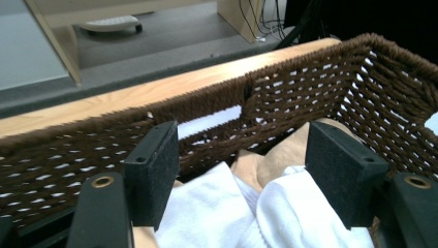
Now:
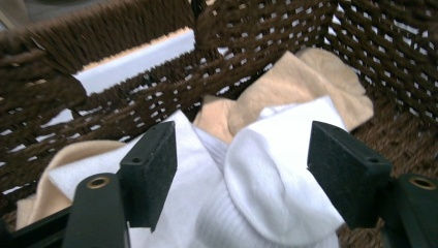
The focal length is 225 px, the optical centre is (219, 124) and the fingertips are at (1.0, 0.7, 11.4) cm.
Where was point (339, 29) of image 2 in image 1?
[349, 107]
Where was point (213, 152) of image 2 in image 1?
[246, 197]
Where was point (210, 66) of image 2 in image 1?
[249, 130]
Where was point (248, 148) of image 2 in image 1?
[275, 197]
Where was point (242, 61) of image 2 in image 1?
[272, 127]
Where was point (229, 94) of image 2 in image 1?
[258, 149]
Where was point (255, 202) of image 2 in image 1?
[280, 239]
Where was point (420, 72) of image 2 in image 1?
[413, 151]
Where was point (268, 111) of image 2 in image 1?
[290, 169]
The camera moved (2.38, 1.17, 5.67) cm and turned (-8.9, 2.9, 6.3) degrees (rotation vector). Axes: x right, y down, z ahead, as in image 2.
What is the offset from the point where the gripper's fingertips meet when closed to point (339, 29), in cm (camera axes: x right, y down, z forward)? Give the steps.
Match in image 1: (349, 107)
Lens distortion: small
Without the rotation = (349, 107) rotated by (8.9, -2.9, -6.3) degrees = (333, 58)
Parallax in y = 58 - 29 = 29 px
Pixels from centre = 58 - 124 = -66 px
Depth = (focal length * move down - pixels from centre * move ahead) / parallax = (225 * 1.17 - (-66) * 5.67) / 29 = (263.25 - (-374.22)) / 29 = 637.47 / 29 = 22.0 cm
Right of the camera = (x - centre x) * depth / focal length = (339 - 219) * 22.0 / 225 = 11.7 cm
Down from the camera = (y - centre y) * depth / focal length = (29 - 124) * 22.0 / 225 = -9.3 cm
From the fingertips = (right, down, depth) - fingertips = (11.7, -9.3, 22.0) - (1.0, 0.7, 11.4) = (10.7, -10.0, 10.6) cm
Would closing now pinch that exact spot? no
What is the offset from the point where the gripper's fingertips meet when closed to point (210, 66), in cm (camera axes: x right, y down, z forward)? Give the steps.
Match in image 1: (249, 130)
Lens distortion: small
Without the rotation = (249, 130) rotated by (8.9, -2.9, -6.3) degrees = (236, 92)
Parallax in x = 236 - 210 = 26 px
Pixels from centre = 236 - 219 = 17 px
Depth = (focal length * move right - pixels from centre * move ahead) / parallax = (225 * 2.38 - 17 * 5.67) / 26 = (535.5 - 96.39) / 26 = 439.11 / 26 = 16.9 cm
Right of the camera = (x - centre x) * depth / focal length = (210 - 219) * 16.9 / 225 = -0.7 cm
Down from the camera = (y - centre y) * depth / focal length = (66 - 124) * 16.9 / 225 = -4.4 cm
From the fingertips = (right, down, depth) - fingertips = (-0.7, -4.4, 16.9) - (1.0, 0.7, 11.4) = (-1.7, -5.1, 5.5) cm
Would closing now pinch that exact spot? no
